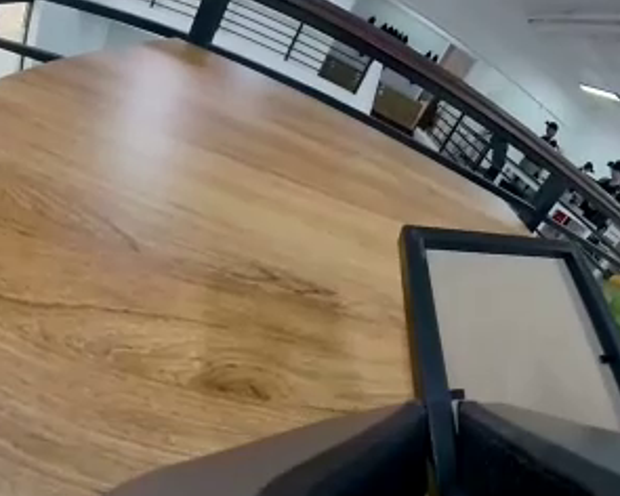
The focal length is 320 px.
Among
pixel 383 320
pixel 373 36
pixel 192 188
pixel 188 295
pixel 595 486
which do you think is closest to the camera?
pixel 595 486

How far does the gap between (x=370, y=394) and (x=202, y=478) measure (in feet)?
0.459

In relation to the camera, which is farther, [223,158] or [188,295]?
[223,158]

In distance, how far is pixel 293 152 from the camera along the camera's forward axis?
0.442 meters

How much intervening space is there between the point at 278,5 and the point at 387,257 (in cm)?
77.0

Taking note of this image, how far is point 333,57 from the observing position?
5.179m

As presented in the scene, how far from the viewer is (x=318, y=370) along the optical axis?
19.1 cm

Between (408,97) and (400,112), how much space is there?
31.2 cm

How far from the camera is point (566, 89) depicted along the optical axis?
4.246 meters

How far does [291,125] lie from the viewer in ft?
1.725

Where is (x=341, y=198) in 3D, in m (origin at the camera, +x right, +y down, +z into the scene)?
(0.037, -0.060, 0.389)

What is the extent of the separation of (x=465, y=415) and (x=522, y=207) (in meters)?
1.187

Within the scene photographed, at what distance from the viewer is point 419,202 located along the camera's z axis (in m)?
0.491

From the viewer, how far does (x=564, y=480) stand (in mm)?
43

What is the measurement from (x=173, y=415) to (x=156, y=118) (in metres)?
0.330

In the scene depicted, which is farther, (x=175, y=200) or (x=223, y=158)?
(x=223, y=158)

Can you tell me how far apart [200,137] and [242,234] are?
168 millimetres

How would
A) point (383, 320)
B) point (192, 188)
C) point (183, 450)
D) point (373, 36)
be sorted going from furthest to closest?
point (373, 36) > point (192, 188) > point (383, 320) > point (183, 450)

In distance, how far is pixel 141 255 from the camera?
0.703ft

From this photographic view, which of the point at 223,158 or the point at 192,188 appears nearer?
the point at 192,188

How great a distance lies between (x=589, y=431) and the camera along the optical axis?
0.054 meters

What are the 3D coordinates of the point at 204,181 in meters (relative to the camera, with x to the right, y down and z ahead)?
(-0.098, -0.060, 0.306)

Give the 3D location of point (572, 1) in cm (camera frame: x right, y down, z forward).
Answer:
(336.5, -373.5, 276.2)
